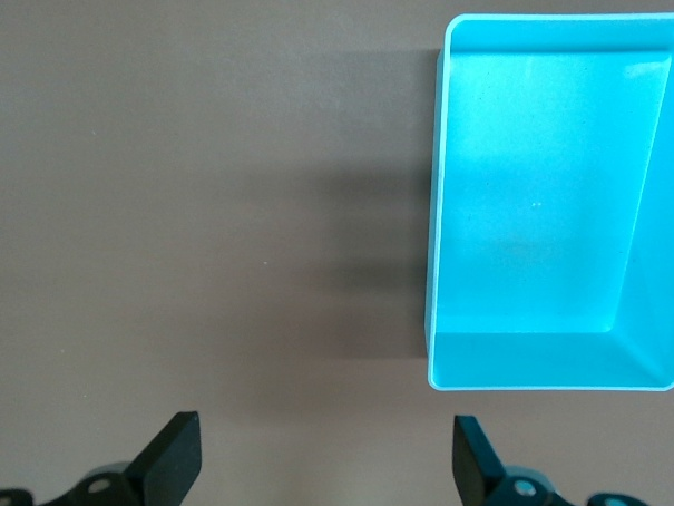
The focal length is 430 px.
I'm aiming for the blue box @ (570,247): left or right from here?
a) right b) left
a
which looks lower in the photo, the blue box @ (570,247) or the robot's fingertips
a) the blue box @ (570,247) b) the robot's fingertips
b
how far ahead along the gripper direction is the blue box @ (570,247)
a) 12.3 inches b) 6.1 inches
a
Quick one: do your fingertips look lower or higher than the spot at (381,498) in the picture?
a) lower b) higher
b
